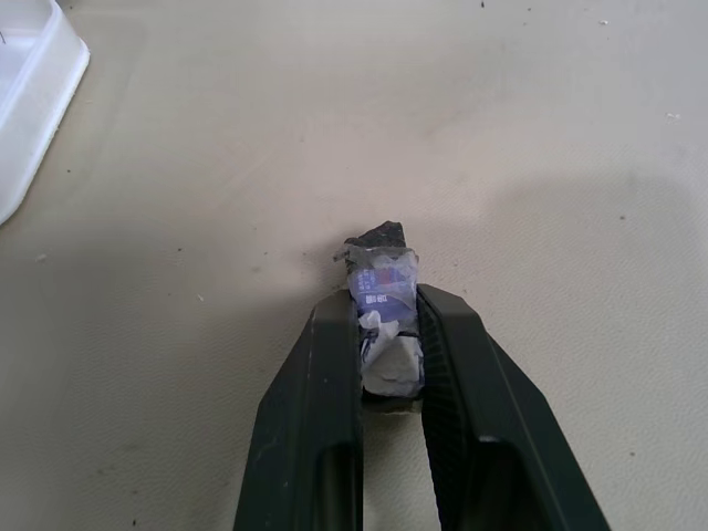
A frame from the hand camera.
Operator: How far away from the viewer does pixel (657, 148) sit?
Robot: 13.4 cm
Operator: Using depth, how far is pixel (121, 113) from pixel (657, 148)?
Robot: 17.1 cm
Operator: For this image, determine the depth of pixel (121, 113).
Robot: 14.1 cm
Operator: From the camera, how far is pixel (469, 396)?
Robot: 6.3 cm
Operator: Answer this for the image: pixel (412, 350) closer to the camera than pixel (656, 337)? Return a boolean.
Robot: true
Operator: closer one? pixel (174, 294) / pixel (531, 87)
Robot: pixel (174, 294)
